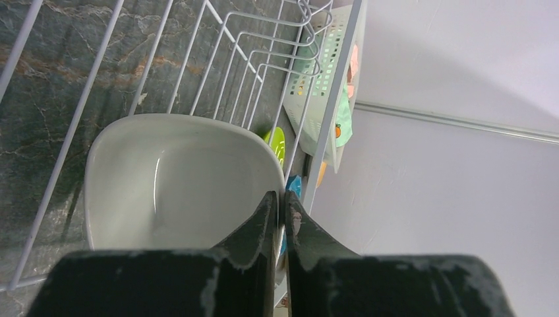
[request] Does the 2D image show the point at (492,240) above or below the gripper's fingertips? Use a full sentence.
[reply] In the 2D image, the point at (492,240) is below the gripper's fingertips.
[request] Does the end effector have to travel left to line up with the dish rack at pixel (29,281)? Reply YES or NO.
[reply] YES.
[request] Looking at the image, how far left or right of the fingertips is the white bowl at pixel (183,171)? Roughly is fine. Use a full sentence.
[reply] Laterally, the white bowl lies away from the gripper tips by 0.06 metres left.
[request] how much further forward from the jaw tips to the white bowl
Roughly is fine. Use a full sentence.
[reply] The approach-axis offset between the TCP and the white bowl is 0.03 metres.
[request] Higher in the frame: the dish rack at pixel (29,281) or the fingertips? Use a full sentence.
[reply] The fingertips are higher in the frame.
